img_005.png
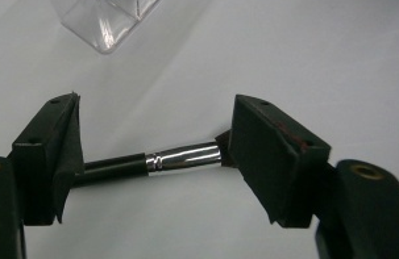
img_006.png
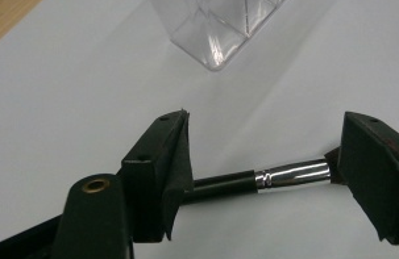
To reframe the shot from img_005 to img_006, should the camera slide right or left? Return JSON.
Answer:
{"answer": "left"}
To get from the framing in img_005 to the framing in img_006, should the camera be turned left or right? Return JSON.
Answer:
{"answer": "left"}
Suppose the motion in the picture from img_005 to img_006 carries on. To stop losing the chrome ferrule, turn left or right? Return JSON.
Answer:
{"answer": "right"}
